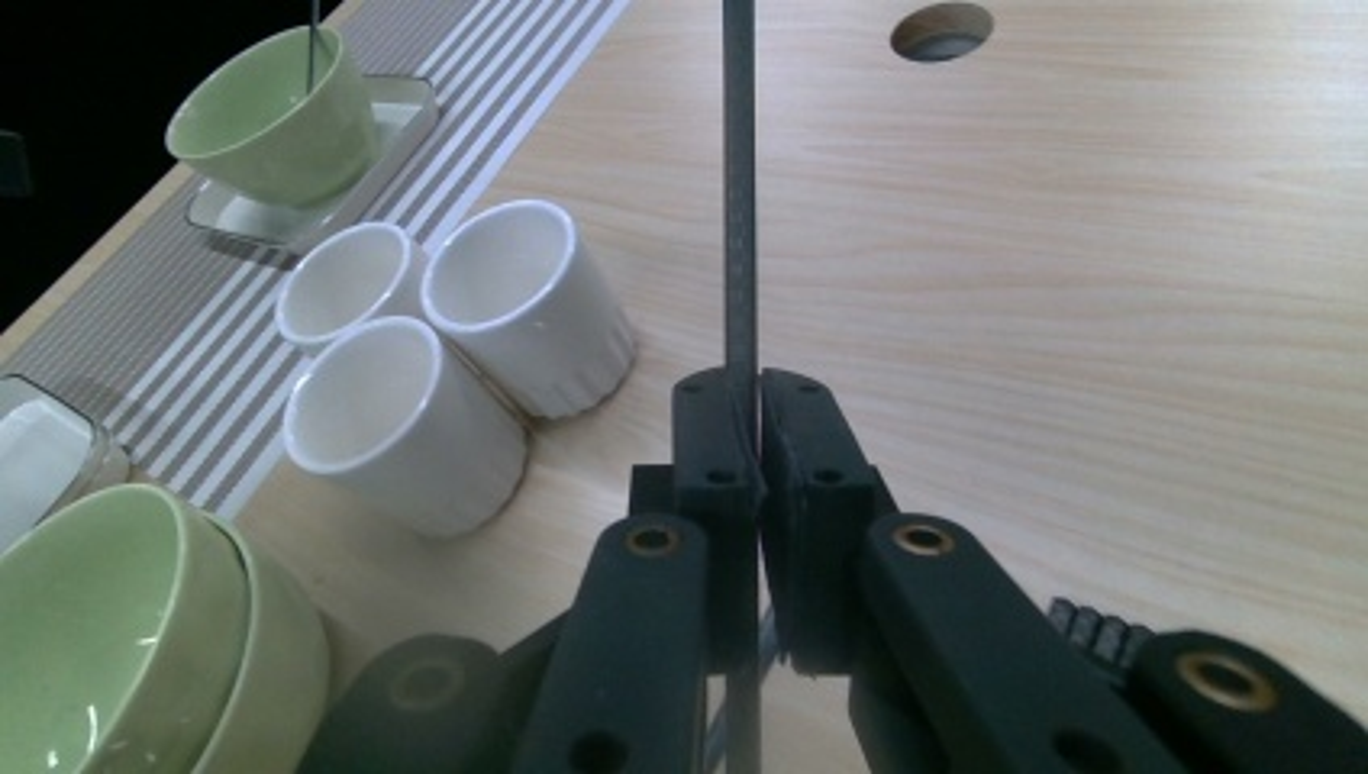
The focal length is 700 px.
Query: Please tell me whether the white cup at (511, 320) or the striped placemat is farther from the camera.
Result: striped placemat
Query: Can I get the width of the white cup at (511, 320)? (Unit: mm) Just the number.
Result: 58
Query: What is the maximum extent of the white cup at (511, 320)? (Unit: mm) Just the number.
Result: 87
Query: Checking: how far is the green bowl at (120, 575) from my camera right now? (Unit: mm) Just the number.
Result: 246
